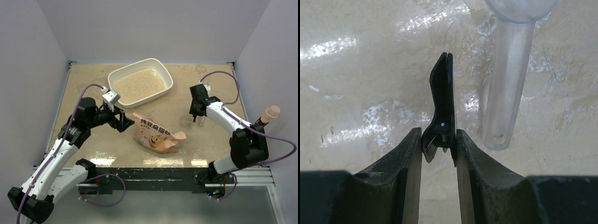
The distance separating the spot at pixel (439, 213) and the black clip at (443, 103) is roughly 0.170 meters.
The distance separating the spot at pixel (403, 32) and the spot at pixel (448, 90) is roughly 0.095 meters.
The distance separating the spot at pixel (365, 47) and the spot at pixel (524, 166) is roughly 0.195 meters.
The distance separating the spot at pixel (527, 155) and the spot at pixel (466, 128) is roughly 0.071 meters.
